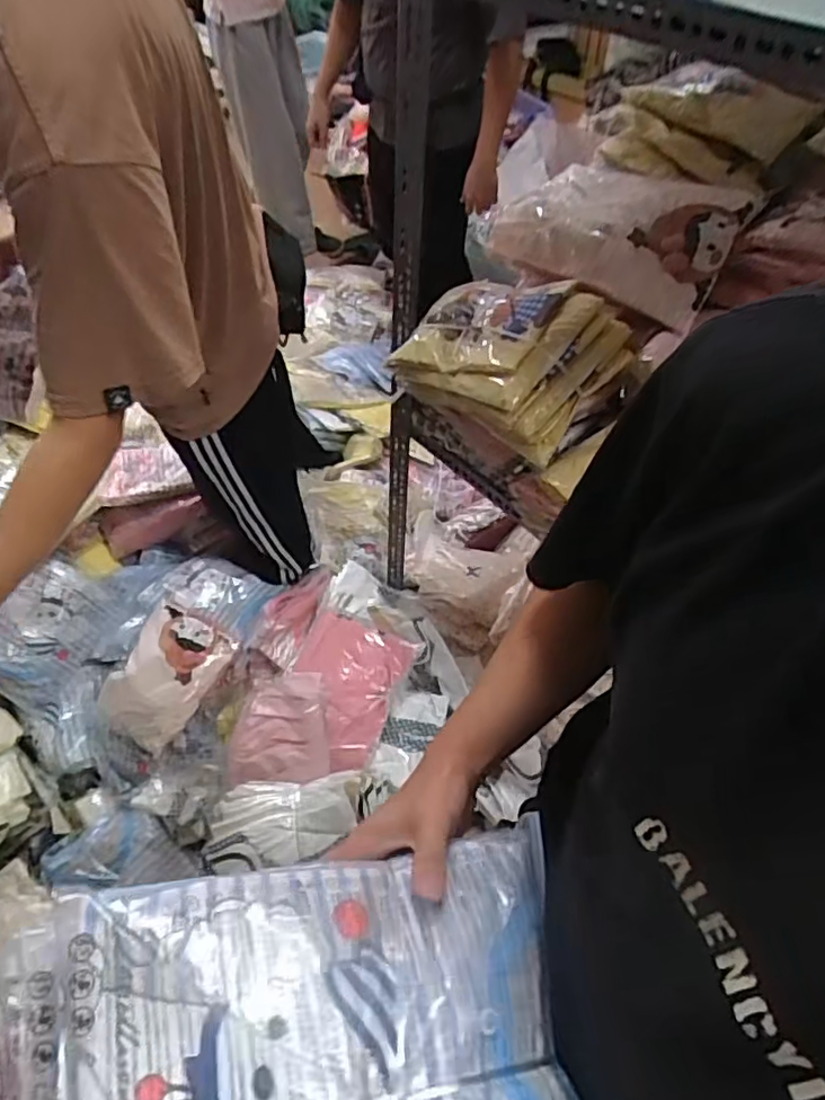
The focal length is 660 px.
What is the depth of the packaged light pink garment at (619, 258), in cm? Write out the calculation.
Edge pixels: (495, 212), (701, 298)
Physical size ≈ 31.5 cm
Size in the image = sqrt((701 - 495)^2 + (298 - 212)^2) = 223 px
Depth = focal length * physical size / size in the image = 660 * 31.5 / 223 = 93.2 cm
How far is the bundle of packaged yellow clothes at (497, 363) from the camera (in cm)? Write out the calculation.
Edge pixels: (616, 311), (499, 461)
Physical size ≈ 26.5 cm
Size in the image = sqrt((616 - 499)^2 + (461 - 311)^2) = 190 px
Depth = focal length * physical size / size in the image = 660 * 26.5 / 190 = 92.1 cm
